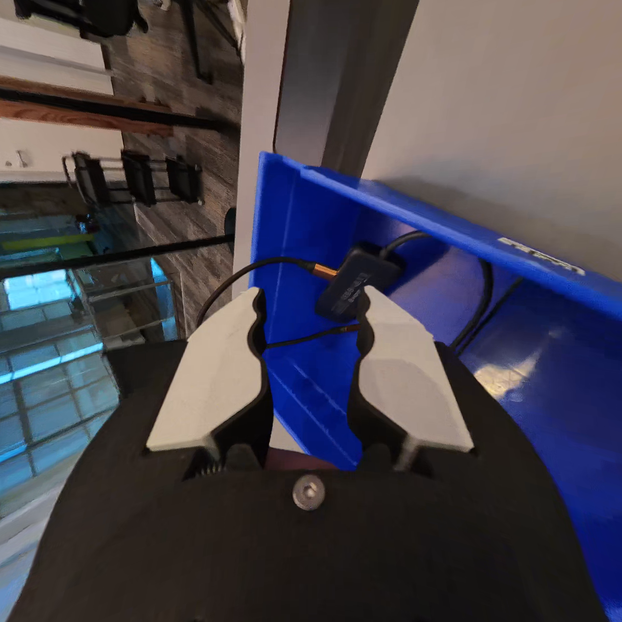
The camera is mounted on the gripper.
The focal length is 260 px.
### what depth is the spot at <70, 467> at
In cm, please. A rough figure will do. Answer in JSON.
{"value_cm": 366}

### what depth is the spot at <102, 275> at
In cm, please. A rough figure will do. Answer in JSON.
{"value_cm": 375}

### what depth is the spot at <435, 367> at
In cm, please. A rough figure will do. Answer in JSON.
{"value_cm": 8}

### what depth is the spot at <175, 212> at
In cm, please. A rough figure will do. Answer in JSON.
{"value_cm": 255}

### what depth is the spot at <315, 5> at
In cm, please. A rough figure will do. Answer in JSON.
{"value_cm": 20}

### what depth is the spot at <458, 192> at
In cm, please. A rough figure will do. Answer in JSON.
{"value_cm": 18}

